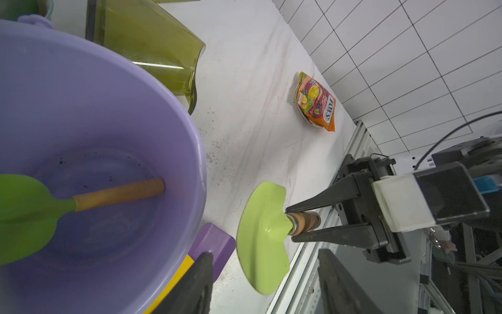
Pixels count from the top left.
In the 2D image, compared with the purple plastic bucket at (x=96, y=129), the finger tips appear lower.
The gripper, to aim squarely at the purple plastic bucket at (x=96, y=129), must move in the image up.
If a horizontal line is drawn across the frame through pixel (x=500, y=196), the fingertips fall below it.
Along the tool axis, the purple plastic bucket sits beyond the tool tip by 147 millimetres.
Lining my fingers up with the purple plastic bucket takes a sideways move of 201 millimetres left.
